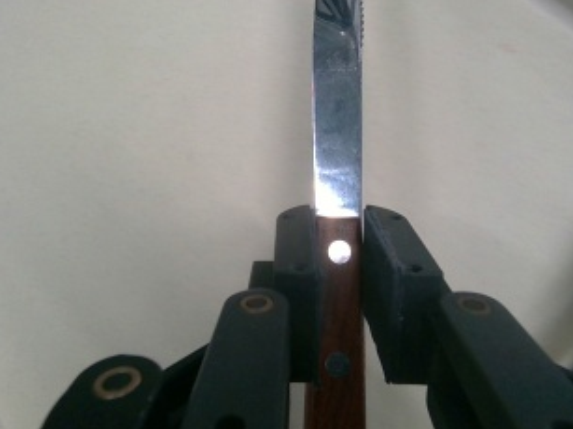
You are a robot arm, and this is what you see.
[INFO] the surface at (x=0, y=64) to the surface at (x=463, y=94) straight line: 195 mm
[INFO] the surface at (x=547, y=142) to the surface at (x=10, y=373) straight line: 210 mm
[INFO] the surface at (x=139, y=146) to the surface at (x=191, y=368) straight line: 117 mm
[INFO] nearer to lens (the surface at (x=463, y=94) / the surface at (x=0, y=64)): The surface at (x=463, y=94)
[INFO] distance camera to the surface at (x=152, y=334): 145 mm
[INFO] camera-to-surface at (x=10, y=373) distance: 148 mm
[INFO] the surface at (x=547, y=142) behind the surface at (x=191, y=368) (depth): 76 mm
